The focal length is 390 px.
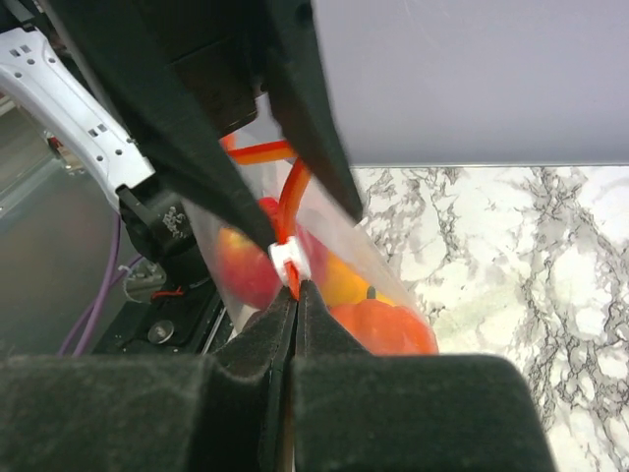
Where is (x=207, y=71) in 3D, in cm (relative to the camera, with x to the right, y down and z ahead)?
(-4.5, -6.8, 15.8)

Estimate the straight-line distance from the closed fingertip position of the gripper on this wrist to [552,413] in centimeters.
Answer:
28.0

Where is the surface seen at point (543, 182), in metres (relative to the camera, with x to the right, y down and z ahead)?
(0.298, -0.073, 0.502)

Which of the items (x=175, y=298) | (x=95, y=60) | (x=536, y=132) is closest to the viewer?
(x=95, y=60)

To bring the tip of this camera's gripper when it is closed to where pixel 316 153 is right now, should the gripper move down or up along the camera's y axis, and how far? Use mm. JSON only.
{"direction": "up", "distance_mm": 53}

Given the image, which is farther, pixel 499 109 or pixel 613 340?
pixel 499 109

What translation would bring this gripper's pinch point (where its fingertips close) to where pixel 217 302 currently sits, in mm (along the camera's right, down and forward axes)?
(-110, 55, 300)

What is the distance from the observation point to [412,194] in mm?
533

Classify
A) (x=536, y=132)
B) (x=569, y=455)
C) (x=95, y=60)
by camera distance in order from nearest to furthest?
(x=95, y=60) → (x=569, y=455) → (x=536, y=132)

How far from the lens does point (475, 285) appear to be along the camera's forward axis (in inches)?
16.06

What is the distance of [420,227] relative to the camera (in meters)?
0.48

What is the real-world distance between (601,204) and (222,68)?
1.585ft

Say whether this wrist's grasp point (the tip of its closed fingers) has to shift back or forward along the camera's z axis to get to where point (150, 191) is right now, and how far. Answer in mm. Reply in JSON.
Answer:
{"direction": "forward", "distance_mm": 237}

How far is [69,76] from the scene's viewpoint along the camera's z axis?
380 mm

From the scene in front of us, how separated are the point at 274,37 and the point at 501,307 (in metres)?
0.35

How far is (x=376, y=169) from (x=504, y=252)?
0.23 m

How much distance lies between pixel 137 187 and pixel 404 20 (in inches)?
15.19

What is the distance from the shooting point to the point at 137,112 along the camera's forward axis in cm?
11.9

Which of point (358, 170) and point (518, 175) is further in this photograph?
point (358, 170)

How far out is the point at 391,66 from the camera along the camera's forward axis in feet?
1.75

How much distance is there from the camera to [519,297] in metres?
0.39

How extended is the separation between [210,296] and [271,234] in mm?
334

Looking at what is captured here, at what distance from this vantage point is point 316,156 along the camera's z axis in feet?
0.51

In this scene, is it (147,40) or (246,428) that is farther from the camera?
(147,40)

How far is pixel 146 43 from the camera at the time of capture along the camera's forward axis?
4.57 inches

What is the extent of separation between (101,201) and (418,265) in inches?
21.46

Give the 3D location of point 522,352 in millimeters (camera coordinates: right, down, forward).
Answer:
(187, 104, 348)
